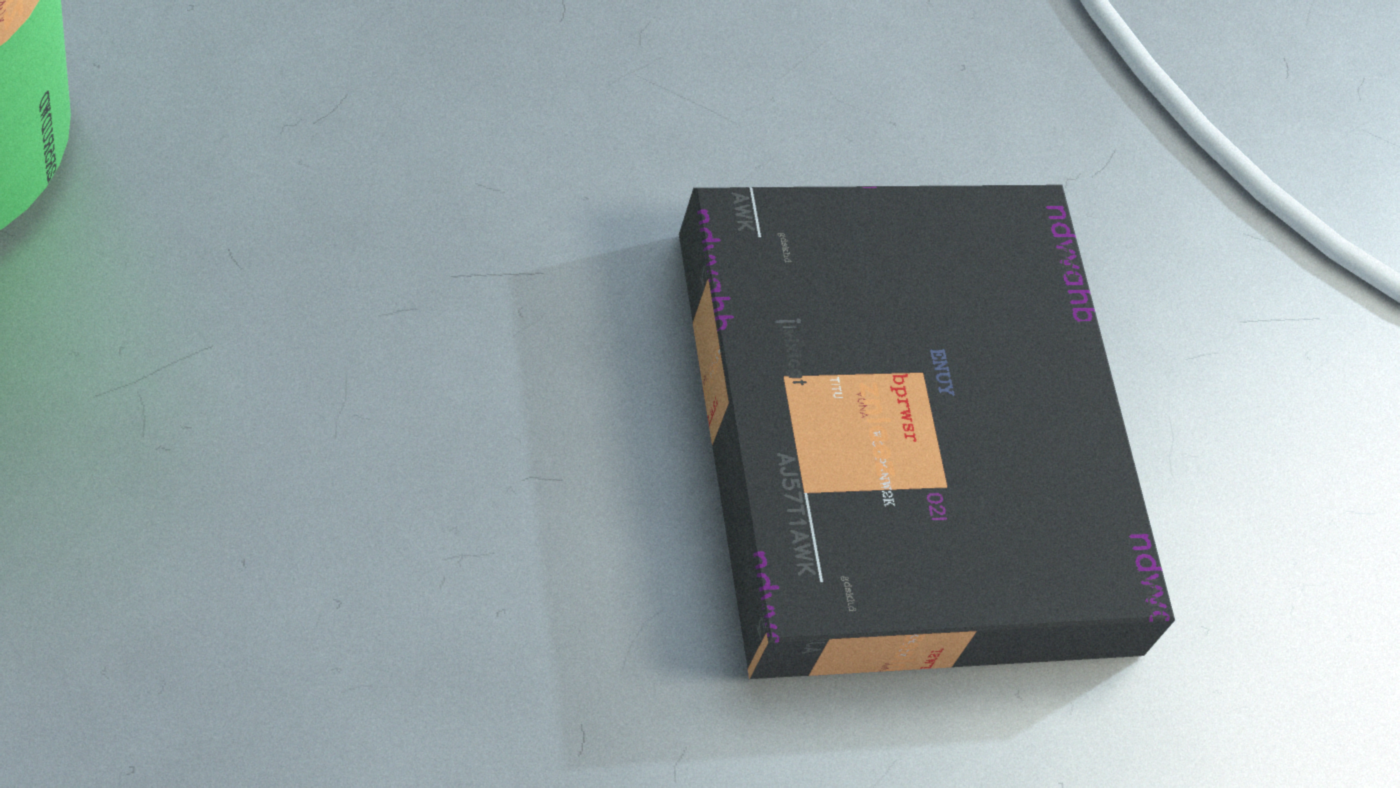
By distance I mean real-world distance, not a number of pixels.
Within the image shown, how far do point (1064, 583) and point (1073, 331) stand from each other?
0.224 feet

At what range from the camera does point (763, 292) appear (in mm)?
534

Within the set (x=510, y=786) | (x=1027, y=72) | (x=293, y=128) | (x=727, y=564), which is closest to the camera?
(x=510, y=786)

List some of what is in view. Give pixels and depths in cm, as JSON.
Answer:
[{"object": "box", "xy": [916, 430], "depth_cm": 52.3}]

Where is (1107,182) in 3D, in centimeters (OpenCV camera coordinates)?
(10.8, -5.6, 59.9)

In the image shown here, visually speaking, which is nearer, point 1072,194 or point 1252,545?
point 1252,545

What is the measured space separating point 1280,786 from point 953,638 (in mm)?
86

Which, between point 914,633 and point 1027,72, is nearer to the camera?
point 914,633

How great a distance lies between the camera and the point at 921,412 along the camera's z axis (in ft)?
1.725

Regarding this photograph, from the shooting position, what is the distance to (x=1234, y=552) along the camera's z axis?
548mm

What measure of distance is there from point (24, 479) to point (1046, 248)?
247 mm

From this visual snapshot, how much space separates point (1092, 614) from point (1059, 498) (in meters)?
0.029

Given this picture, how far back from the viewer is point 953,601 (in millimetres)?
502

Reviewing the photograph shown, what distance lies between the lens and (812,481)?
511mm

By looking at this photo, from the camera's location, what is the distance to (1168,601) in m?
0.512

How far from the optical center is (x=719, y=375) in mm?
526

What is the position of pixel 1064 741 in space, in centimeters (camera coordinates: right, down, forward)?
(8.3, 7.9, 51.4)

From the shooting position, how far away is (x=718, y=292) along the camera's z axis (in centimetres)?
53.2
